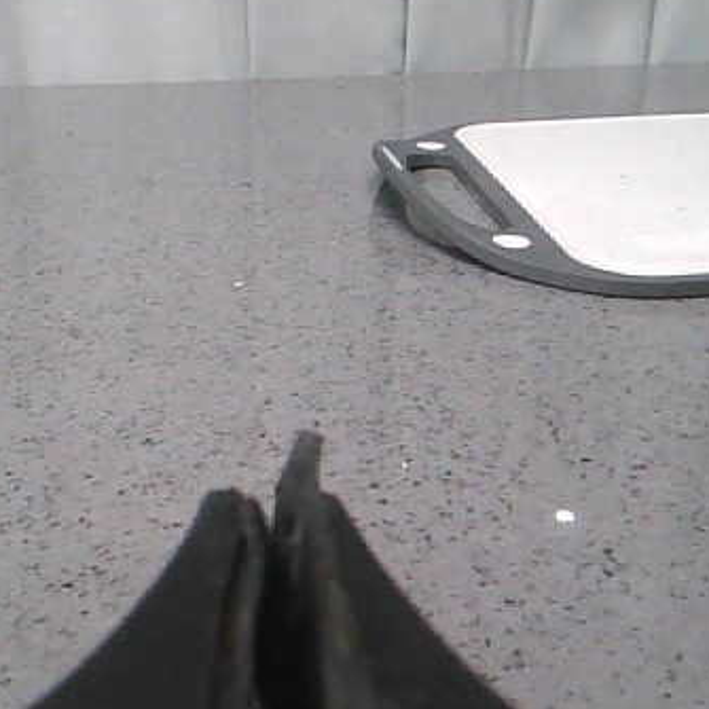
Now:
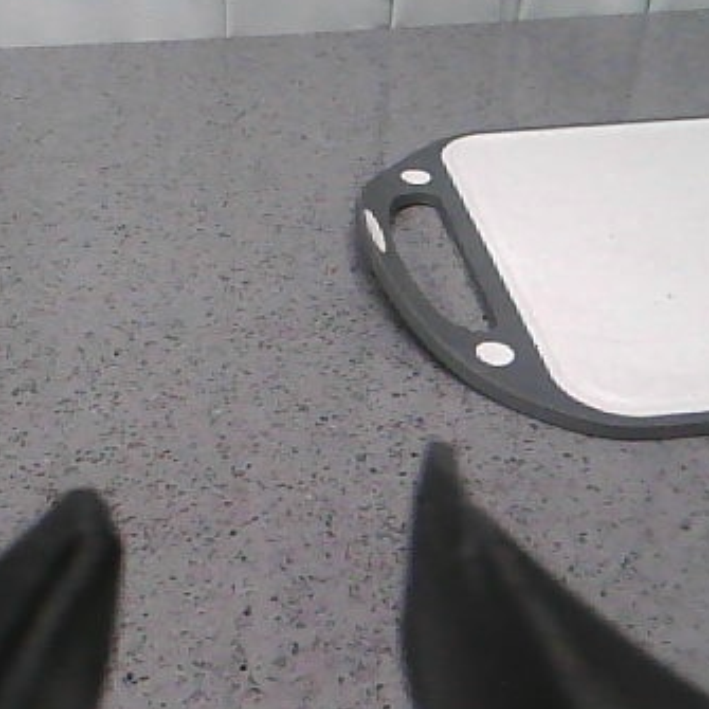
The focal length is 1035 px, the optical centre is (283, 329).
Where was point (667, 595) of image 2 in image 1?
[694, 391]
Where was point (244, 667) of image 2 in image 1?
[263, 435]
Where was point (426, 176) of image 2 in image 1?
[440, 145]
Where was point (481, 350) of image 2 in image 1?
[498, 239]
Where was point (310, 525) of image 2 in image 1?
[329, 350]
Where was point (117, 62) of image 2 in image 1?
[147, 94]
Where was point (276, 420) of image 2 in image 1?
[295, 289]
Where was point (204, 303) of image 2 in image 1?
[226, 222]
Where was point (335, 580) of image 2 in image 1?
[355, 383]
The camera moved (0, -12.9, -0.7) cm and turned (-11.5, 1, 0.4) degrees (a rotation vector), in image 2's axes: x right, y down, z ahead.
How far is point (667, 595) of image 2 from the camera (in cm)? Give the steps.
Match in image 1: (694, 391)
Lens distortion: small
With the camera's turn undone = (694, 391) rotated by (11.5, -1, -0.4) degrees = (676, 180)
Disparity in y = 180 - 595 = -415 px
Pixels from centre = 180 - 329 = -149 px
Depth = (focal length × move down - pixels from centre × move ahead) / disparity = (1035 × (-12.9) - (-149) × (-0.7)) / (-415) = (-13351.5 - 104.3) / (-415) = -13455.8 / (-415) = 32.4 cm
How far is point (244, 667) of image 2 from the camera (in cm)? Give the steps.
Match in image 1: (263, 435)
Lens distortion: small
With the camera's turn undone = (263, 435) rotated by (11.5, -1, -0.4) degrees = (245, 227)
Disparity in y = 227 - 667 = -440 px
Pixels from centre = 227 - 329 = -102 px
Depth = (focal length × move down - pixels from centre × move ahead) / disparity = (1035 × (-12.9) - (-102) × (-0.7)) / (-440) = (-13351.5 - 71.4) / (-440) = -13422.9 / (-440) = 30.5 cm
